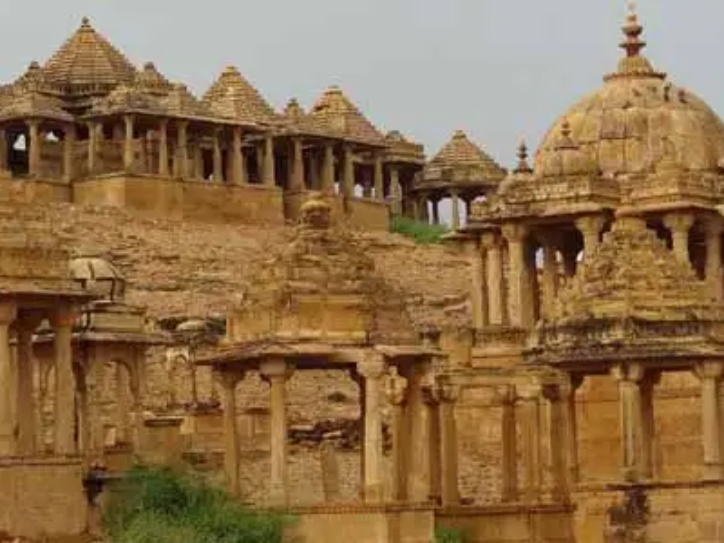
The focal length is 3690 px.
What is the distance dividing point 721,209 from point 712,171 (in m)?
1.43

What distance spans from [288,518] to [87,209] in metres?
29.8

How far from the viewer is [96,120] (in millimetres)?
75525

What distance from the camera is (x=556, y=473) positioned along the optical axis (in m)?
49.6

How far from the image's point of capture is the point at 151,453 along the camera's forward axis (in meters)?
48.4

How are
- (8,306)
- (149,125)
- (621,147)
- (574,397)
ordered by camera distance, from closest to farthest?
(8,306), (574,397), (621,147), (149,125)

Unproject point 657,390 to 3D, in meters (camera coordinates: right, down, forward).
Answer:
(4.32, 1.73, 53.88)

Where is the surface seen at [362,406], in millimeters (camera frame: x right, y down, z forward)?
(11, 1583, 43283)

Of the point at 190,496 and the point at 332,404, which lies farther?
the point at 332,404

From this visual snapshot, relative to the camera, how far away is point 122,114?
7503cm

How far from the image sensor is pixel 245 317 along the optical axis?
42.9m

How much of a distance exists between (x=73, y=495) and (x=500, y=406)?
1178 cm

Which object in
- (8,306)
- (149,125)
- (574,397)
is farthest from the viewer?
(149,125)

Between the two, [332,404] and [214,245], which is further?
[214,245]

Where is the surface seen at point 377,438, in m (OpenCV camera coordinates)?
(0.18, 1.94, 42.63)

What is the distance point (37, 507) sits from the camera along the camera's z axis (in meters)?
41.7

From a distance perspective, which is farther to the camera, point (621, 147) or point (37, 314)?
point (621, 147)

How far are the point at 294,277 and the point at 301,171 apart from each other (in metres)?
37.4

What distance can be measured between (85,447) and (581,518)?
6484mm

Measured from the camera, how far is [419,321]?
218ft

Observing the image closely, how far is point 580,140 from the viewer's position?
60.8 meters

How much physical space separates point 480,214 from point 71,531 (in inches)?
774

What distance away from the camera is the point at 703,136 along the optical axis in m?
60.6
